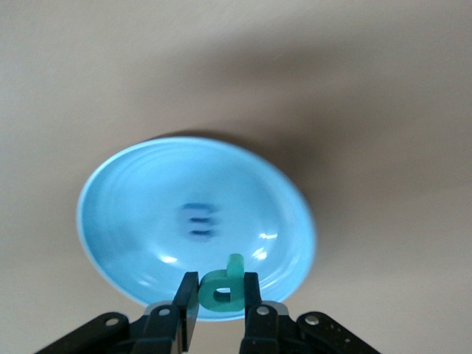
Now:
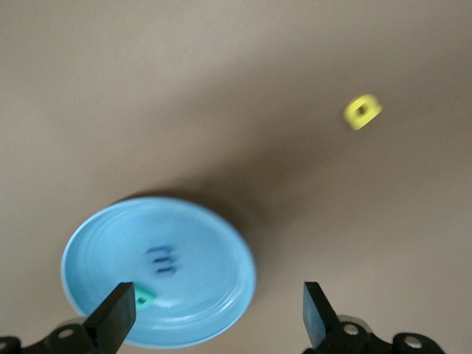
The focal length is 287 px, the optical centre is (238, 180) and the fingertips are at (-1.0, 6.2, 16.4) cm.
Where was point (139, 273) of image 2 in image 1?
[167, 230]
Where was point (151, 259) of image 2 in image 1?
[187, 216]
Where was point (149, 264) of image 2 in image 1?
[183, 222]
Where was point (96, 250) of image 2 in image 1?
[123, 192]
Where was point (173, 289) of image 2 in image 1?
[205, 256]
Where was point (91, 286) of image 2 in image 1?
[110, 234]
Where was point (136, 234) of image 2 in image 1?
[175, 183]
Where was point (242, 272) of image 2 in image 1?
[295, 253]
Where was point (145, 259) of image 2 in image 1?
[179, 215]
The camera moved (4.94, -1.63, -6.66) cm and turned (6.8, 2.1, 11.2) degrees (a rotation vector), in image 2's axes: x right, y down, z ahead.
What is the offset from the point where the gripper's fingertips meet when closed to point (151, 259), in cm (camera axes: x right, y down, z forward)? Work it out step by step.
Match in image 1: (187, 216)
Lens distortion: small
With the camera's turn undone = (187, 216) rotated by (-6.8, -2.1, -11.2) degrees = (186, 262)
Parallax in x = 186 - 151 = 35 px
Pixels from centre = 186 - 238 = -52 px
Depth = (focal length · move right - pixels from centre · move ahead) / parallax = (287 · 4.94 - (-52) · (-6.66)) / 35 = (1417.78 - 346.32) / 35 = 1071.46 / 35 = 30.6 cm
Right of the camera = (x - centre x) · depth / focal length = (151 - 238) · 30.6 / 287 = -9.3 cm
Down from the camera = (y - centre y) · depth / focal length = (259 - 180) · 30.6 / 287 = 8.4 cm
From the fingertips = (right, down, depth) - fingertips = (-9.3, 8.4, 30.6) - (-1.0, 6.2, 16.4) = (-8.3, 2.2, 14.2) cm
Would closing now pinch that exact spot? no
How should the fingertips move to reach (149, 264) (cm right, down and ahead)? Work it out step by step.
Match in image 1: (183, 222)
Lens distortion: small
With the camera's turn undone = (183, 222) rotated by (-6.8, -2.1, -11.2) degrees = (183, 269)
Parallax in x = 183 - 149 = 34 px
Pixels from centre = 183 - 238 = -55 px
Depth = (focal length · move right - pixels from centre · move ahead) / parallax = (287 · 4.94 - (-55) · (-6.66)) / 34 = (1417.78 - 366.3) / 34 = 1051.48 / 34 = 30.9 cm
Right of the camera = (x - centre x) · depth / focal length = (149 - 238) · 30.9 / 287 = -9.6 cm
Down from the camera = (y - centre y) · depth / focal length = (264 - 180) · 30.9 / 287 = 9.0 cm
From the fingertips = (right, down, depth) - fingertips = (-9.6, 9.0, 30.9) - (-1.0, 6.2, 16.4) = (-8.6, 2.8, 14.5) cm
Would closing now pinch that exact spot? no
